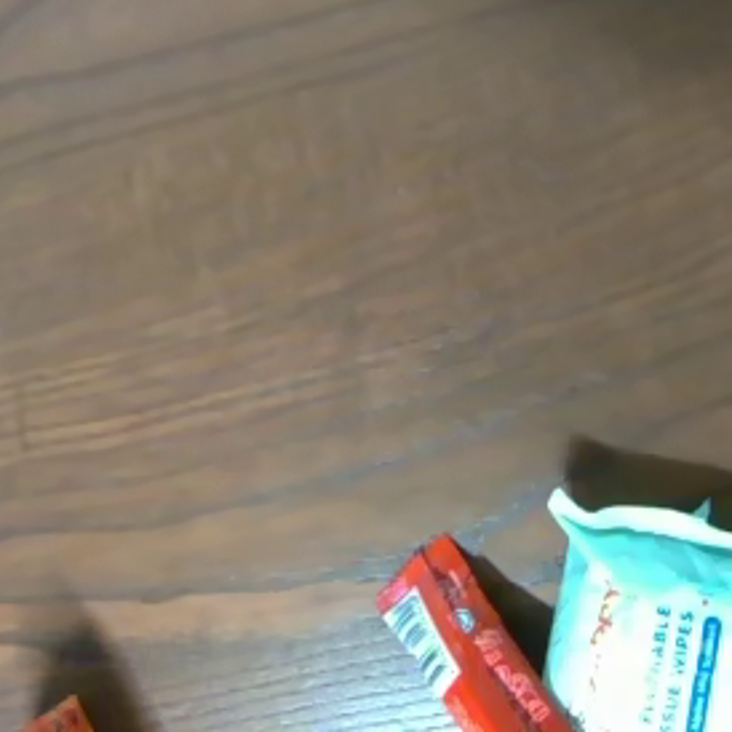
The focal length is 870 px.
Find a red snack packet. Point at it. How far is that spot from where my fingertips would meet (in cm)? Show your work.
Where the fingertips would meet: at (388, 565), depth ≈ 9.5 cm
Red snack packet: at (431, 602), depth ≈ 27.5 cm
Forward = object depth - fingertip depth = 27.5 - 9.5 = 18.0 cm
Right of the fingertips ≈ 1.3 cm
Down from the fingertips ≈ 7.8 cm
Distance = sqrt(forward^2 + right^2 + down^2) = sqrt(18.0^2 + 1.3^2 + 7.8^2) = 19.7 cm
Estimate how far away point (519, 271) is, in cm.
29.3
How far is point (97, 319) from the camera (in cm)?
33.6
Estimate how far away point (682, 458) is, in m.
0.270
